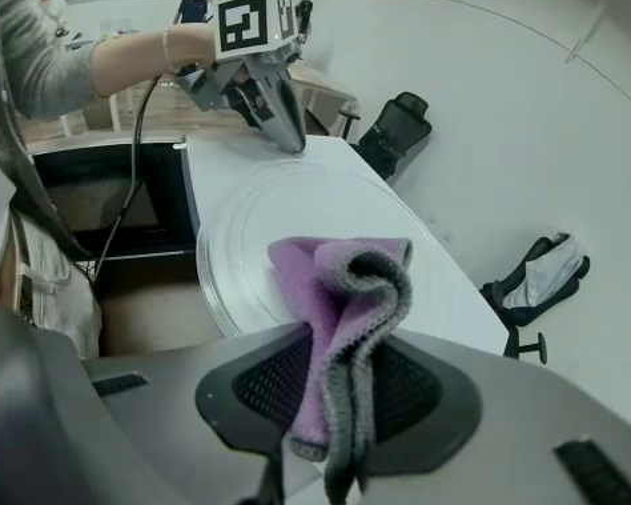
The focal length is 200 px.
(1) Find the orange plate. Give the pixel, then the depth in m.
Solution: No orange plate in view, so I can't say.
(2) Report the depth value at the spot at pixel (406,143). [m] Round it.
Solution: around 1.5m
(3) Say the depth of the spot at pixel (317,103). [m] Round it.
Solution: around 2.7m
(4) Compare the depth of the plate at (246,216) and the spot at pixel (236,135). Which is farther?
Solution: the spot at pixel (236,135)
